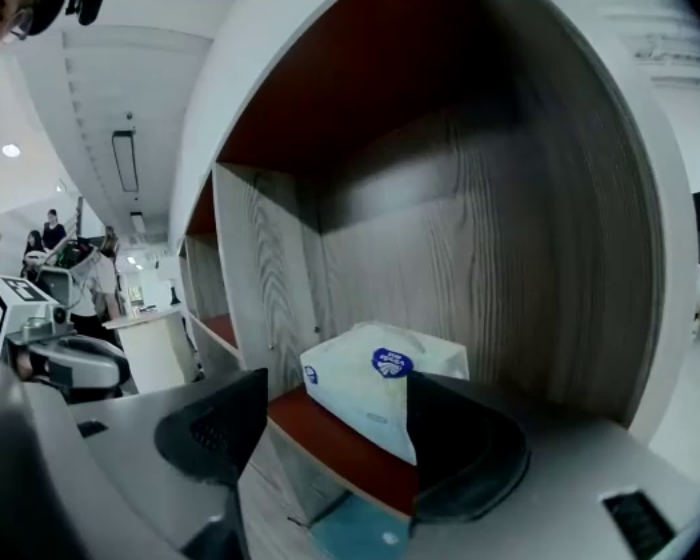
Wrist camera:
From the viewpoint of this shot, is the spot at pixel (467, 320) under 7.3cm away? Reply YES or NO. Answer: NO
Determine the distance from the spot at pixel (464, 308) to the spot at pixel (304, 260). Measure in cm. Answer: 18.6
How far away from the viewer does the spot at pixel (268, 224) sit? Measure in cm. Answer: 21.2
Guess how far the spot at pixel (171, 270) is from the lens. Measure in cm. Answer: 122.0
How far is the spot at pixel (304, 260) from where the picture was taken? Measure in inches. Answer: 9.8
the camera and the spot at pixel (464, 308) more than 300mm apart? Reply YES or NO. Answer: NO
